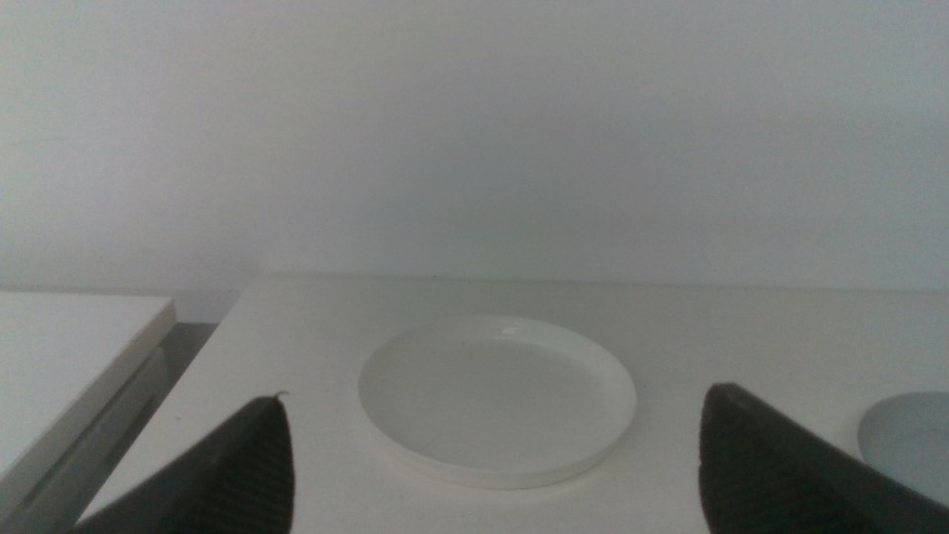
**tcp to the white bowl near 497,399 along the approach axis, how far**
Around 31.0 centimetres.

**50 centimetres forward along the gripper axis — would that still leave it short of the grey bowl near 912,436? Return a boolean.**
False

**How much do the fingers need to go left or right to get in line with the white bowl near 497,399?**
Right: 1.3 centimetres.

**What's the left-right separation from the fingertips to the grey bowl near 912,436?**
Right: 28.4 centimetres.

